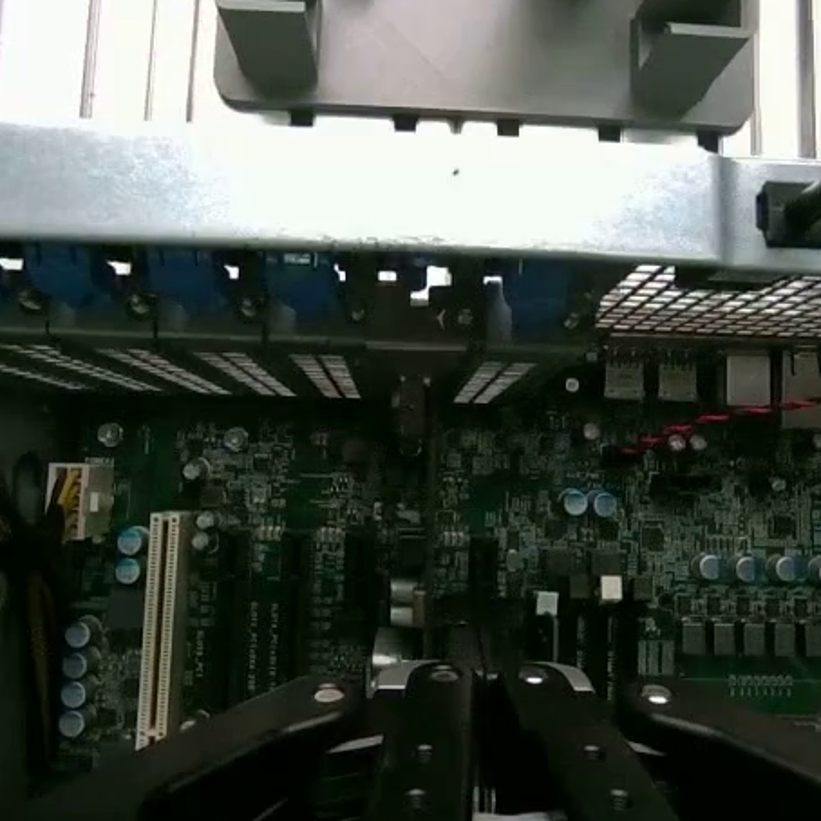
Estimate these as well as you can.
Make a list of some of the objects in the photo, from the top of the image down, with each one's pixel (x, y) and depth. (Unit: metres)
1. blue plastic clip: [75, 275]; 0.121 m
2. blue plastic clip: [194, 279]; 0.120 m
3. blue plastic clip: [308, 284]; 0.124 m
4. blue plastic clip: [536, 292]; 0.124 m

